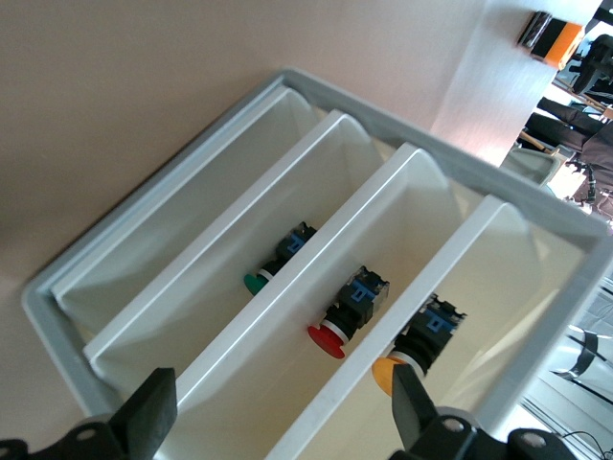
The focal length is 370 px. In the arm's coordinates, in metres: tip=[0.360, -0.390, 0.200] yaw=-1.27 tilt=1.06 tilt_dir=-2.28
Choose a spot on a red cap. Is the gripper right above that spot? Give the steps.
Red cap: at (328, 341)
Going straight down, the gripper lands at: (86, 156)
Error right in the image ~ 0.063 m
Error up in the image ~ -0.131 m
Image right, in the arm's axes = (cos(yaw), sin(yaw)) = (cos(-1.27), sin(-1.27)) = (0.296, -0.955)
Image up, in the arm's axes = (-sin(yaw), cos(yaw)) = (0.955, 0.296)
Move = error right * image right + error up * image up = 0.063 * (0.296, -0.955) + (-0.131) * (0.955, 0.296) = (-0.106, -0.099) m
New position = tip + move = (0.360, -0.390) + (-0.106, -0.099) = (0.254, -0.489) m
Distance to move = sqrt((-0.106)**2 + (-0.099)**2) = 0.145 m
Lined up (within 0.02 m)? 0.145 >= 0.02, so no
